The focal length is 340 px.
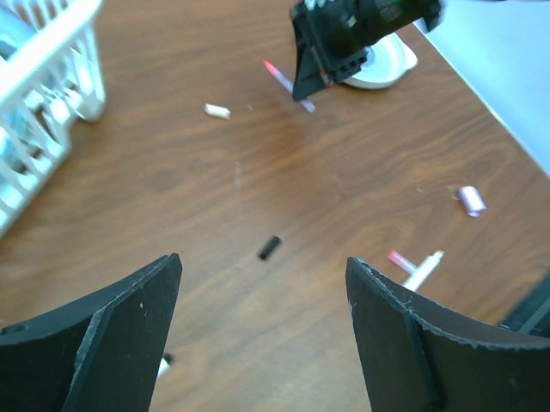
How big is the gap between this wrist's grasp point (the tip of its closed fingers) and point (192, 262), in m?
0.246

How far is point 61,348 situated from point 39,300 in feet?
1.058

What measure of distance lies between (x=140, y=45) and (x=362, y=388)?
0.540m

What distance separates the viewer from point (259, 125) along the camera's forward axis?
47.8cm

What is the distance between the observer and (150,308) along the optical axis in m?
0.113

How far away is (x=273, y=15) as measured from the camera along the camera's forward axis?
0.591m

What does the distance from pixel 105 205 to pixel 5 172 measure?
10.3 cm

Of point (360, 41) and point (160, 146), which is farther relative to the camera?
point (160, 146)

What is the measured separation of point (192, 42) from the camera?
0.512 meters

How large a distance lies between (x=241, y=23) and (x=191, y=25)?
8.6 centimetres

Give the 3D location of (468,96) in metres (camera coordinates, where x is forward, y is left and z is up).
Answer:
(0.641, -0.364, 0.217)

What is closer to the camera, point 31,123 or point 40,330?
point 40,330

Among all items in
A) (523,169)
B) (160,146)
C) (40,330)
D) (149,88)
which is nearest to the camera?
(40,330)

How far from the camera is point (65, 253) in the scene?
344 mm

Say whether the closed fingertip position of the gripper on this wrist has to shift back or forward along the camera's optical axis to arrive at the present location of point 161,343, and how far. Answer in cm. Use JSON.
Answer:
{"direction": "back", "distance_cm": 2.3}

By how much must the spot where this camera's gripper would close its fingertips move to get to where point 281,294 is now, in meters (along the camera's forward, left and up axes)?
(0.236, -0.009, -0.074)

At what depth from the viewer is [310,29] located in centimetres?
37.1

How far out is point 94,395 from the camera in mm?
79

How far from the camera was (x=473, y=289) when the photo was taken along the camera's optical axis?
1.498ft

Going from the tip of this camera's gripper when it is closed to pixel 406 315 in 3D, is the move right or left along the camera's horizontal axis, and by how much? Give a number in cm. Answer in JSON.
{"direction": "right", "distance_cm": 4.0}

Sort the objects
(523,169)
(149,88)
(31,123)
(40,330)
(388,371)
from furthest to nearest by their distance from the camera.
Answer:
(523,169), (149,88), (31,123), (388,371), (40,330)

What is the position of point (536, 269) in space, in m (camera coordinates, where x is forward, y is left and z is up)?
(0.502, -0.389, -0.092)

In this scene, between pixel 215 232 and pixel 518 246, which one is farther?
pixel 518 246

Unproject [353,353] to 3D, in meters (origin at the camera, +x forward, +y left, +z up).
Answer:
(0.378, -0.083, -0.164)

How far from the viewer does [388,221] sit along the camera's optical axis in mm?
467

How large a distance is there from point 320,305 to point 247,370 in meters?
0.108

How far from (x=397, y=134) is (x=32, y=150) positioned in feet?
1.625
